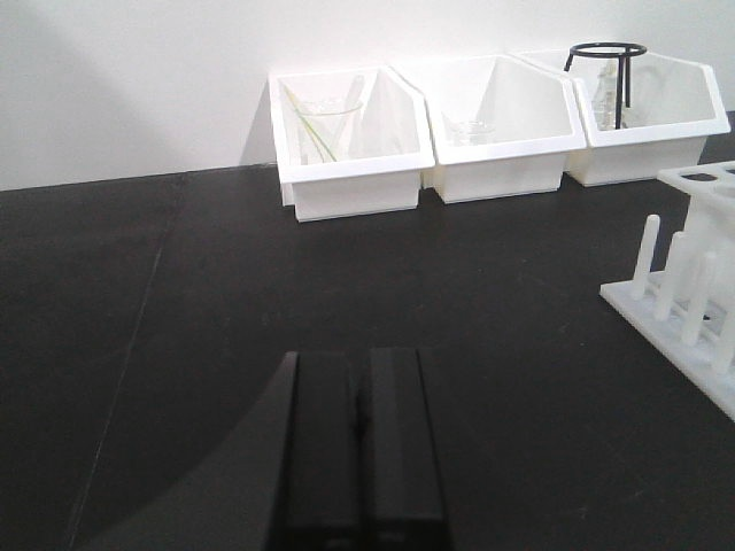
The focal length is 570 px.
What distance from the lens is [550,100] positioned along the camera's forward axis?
2.046 ft

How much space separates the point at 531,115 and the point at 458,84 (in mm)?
138

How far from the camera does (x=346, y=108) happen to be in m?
0.753

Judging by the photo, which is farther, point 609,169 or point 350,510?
point 609,169

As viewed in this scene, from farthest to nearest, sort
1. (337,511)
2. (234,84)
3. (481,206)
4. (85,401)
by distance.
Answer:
(234,84) → (481,206) → (85,401) → (337,511)

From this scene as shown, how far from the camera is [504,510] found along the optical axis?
7.1 cm

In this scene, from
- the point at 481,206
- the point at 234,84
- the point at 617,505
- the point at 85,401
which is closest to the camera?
the point at 617,505

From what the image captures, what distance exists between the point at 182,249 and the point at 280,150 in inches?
5.44

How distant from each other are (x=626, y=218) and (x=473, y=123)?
294 millimetres

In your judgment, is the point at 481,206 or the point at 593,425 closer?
the point at 593,425

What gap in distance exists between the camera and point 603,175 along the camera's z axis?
0.629 meters

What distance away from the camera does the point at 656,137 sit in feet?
1.949

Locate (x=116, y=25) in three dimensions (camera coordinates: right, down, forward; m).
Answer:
(-0.285, -0.271, 0.683)

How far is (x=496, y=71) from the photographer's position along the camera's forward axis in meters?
0.758

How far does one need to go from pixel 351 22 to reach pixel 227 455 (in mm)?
714

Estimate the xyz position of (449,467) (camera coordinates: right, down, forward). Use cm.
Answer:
(1.3, 3.0, 8.0)

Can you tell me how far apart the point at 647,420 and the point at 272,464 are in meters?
0.315

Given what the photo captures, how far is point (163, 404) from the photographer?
36.7 centimetres

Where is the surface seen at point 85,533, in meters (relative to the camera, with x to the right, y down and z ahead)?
(-0.135, 0.141, 0.286)

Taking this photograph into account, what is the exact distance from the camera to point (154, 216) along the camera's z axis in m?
0.640

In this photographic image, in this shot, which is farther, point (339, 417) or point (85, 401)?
point (85, 401)

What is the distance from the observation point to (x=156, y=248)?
1.863 ft

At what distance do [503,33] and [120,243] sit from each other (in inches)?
21.54
